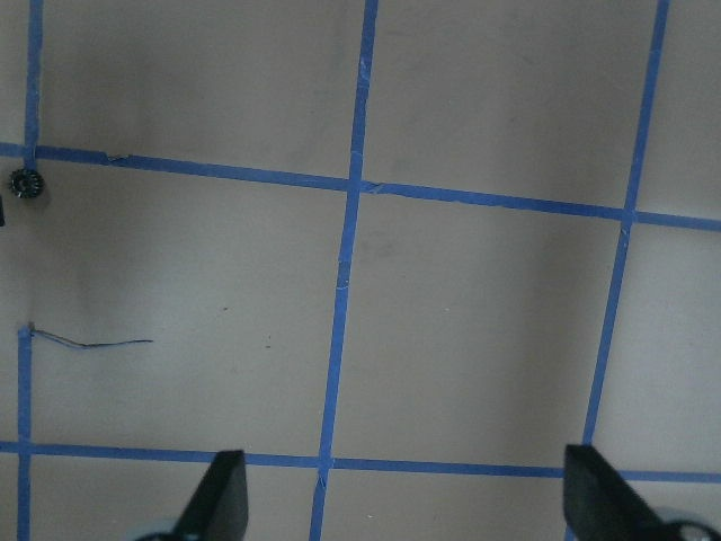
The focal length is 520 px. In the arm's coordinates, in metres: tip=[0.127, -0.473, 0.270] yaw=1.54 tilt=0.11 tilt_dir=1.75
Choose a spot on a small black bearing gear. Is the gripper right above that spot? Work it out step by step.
Small black bearing gear: pixel (26, 180)
Going straight down, the gripper lands at: (343, 310)
Error right in the image: about -0.238 m
Error up in the image: about 0.110 m
Image right, in the arm's axes = (cos(yaw), sin(yaw)) = (cos(1.54), sin(1.54)) = (0.031, 1.000)
Image up, in the arm's axes = (-sin(yaw), cos(yaw)) = (-1.000, 0.031)
Move = error right * image right + error up * image up = -0.238 * (0.031, 1.000) + 0.110 * (-1.000, 0.031) = (-0.117, -0.235) m
New position = tip + move = (0.127, -0.473) + (-0.117, -0.235) = (0.010, -0.708) m
Length of the move = sqrt((-0.117)^2 + (-0.235)^2) = 0.263 m
Lined up (within 0.02 m)? 0.263 >= 0.02, so no
